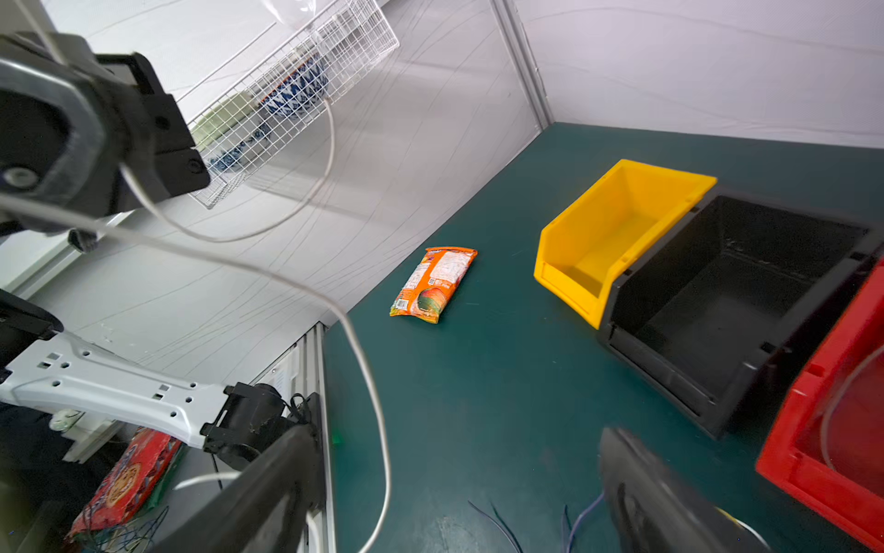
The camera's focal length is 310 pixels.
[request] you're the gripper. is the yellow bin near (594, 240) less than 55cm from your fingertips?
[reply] yep
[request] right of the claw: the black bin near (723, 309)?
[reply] yep
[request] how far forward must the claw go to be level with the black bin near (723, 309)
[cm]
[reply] 20.4cm or so.
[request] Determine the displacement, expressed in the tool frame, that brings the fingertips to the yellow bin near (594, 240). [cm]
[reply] Move 19.1cm right, 7.1cm down and 34.0cm forward.
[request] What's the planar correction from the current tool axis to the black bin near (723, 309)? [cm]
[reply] Go 27.1cm right and 8.7cm down.
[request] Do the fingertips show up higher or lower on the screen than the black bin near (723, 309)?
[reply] The fingertips are lower in the image.
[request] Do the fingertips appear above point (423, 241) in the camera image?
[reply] Nope.
